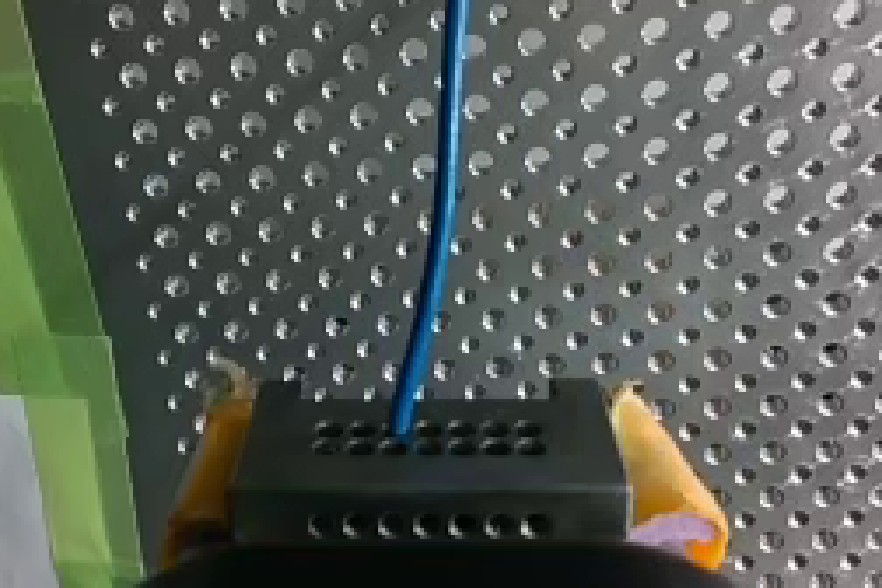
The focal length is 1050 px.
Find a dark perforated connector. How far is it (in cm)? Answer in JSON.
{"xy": [428, 502], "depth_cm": 11.3}
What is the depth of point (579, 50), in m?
0.350
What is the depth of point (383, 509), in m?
0.113
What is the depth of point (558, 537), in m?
0.115
